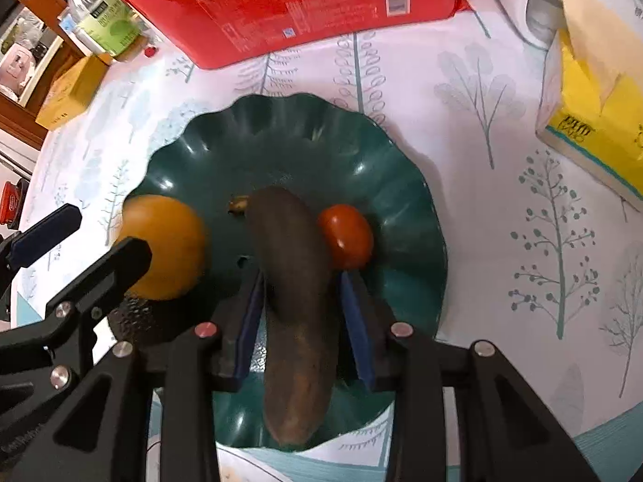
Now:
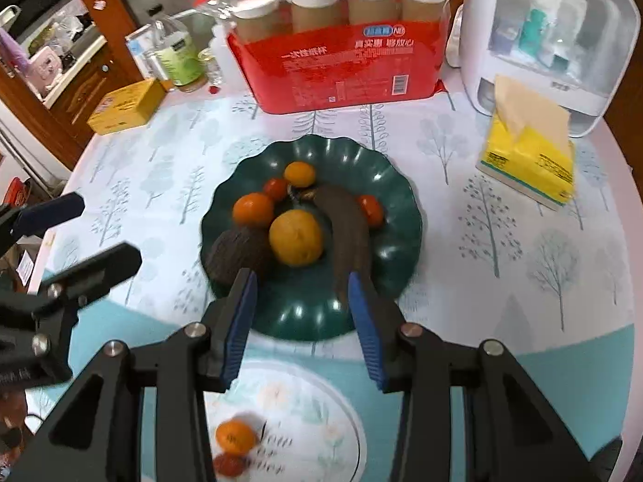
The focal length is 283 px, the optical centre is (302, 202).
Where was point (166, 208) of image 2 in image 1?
[94, 224]
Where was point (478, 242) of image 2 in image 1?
[540, 279]
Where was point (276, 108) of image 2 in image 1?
[210, 61]
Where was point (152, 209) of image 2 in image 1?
[83, 225]
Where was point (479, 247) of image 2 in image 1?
[540, 288]
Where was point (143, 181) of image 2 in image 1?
[77, 186]
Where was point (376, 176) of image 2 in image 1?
[359, 167]
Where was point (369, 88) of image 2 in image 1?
[346, 7]
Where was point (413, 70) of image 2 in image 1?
out of view
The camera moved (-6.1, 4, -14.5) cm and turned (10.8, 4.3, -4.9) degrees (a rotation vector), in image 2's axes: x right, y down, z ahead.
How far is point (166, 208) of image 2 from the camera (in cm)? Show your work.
In image 1: (94, 224)
Lens distortion: too large to triangulate
Depth by eye ≈ 37.6 cm
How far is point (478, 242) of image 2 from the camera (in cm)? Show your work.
In image 1: (540, 279)
Lens distortion: too large to triangulate
Depth by eye ≈ 27.0 cm
